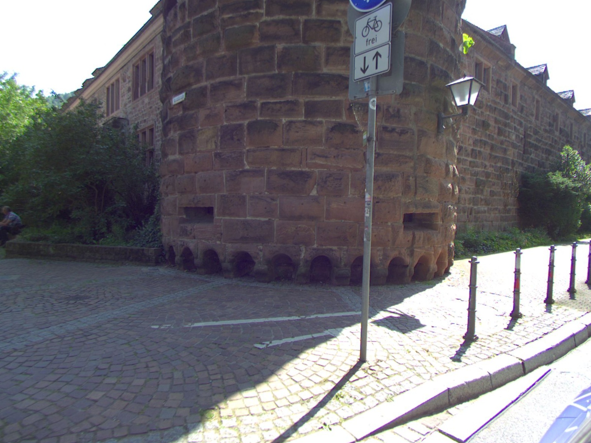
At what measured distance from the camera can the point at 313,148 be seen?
21.8 feet

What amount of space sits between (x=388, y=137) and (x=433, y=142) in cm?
119

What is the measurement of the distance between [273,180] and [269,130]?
32.9 inches

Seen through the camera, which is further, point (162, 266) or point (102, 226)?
point (102, 226)

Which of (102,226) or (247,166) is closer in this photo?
(247,166)

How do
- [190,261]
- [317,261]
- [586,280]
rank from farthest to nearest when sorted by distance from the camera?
[586,280], [190,261], [317,261]

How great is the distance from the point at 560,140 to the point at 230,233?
2698cm

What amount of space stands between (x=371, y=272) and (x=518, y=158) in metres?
17.6

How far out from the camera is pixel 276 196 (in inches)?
264

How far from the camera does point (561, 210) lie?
2068cm

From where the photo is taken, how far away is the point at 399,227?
695cm

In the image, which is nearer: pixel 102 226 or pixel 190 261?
pixel 190 261

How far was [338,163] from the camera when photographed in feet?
21.8

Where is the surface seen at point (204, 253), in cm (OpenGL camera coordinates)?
(-178, -59, -728)

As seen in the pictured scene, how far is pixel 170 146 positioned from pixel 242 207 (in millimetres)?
2418

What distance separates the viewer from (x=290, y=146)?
6649 millimetres

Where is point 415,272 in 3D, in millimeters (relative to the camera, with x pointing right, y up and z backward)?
(2285, -938, -7374)

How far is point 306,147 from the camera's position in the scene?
662 cm

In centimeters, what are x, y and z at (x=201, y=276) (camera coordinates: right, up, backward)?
(-182, -102, -724)

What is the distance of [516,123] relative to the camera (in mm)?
20098

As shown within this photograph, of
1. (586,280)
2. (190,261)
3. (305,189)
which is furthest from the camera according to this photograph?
(586,280)

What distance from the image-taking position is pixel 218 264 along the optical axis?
298 inches

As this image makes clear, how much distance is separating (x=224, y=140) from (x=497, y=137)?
16.1 m
